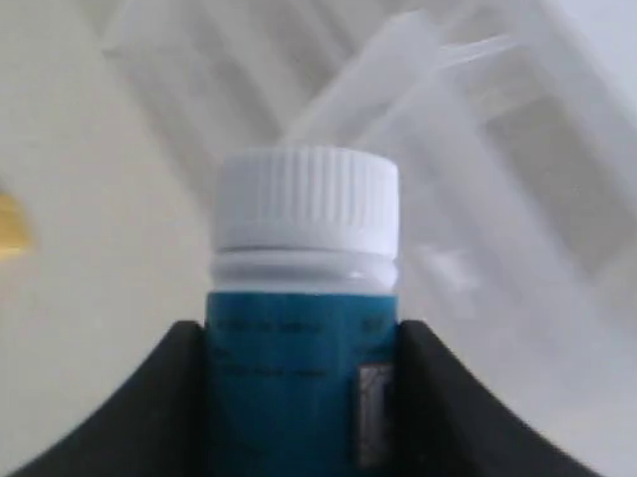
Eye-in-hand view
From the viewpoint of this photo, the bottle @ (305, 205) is 4 inches away.
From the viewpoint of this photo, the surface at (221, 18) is 14 inches away.
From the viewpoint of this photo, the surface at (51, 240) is 14 inches away.
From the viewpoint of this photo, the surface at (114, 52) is 17 inches away.
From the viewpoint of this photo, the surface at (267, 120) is 14 inches away.
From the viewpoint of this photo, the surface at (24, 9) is 17 inches away.
